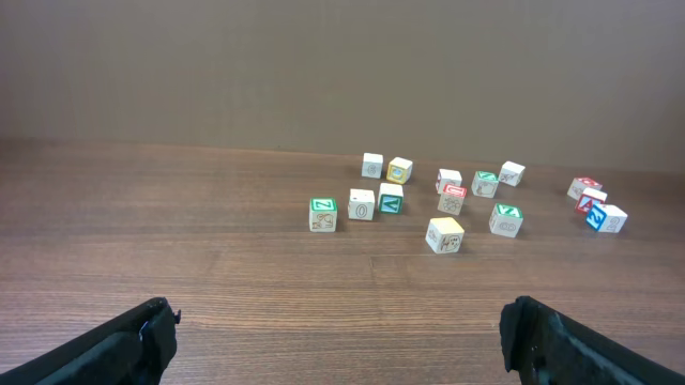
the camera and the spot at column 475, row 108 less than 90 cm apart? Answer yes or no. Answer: Yes
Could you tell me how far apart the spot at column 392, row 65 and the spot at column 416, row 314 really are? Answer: 399 mm
